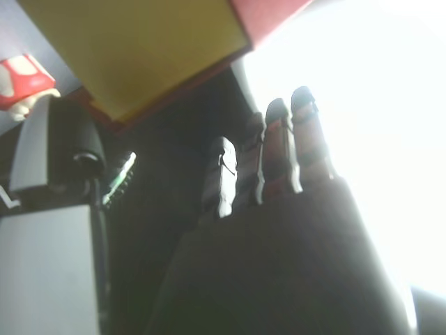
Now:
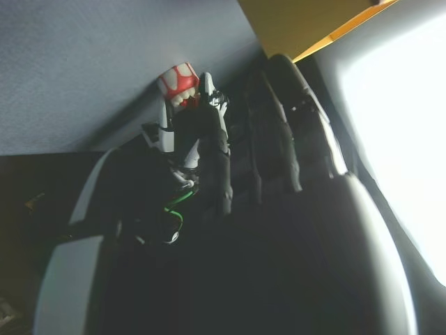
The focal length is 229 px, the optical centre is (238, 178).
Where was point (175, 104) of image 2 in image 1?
[17, 116]
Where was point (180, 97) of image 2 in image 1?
[23, 106]
